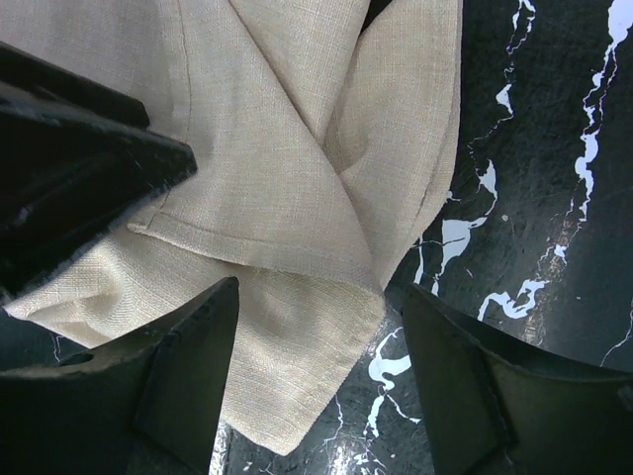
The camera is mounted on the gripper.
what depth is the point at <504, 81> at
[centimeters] 16.0
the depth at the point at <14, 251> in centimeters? 11.9
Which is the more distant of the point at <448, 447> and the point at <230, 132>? point at <230, 132>
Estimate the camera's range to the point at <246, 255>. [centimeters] 16.0
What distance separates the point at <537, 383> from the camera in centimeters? 5.7
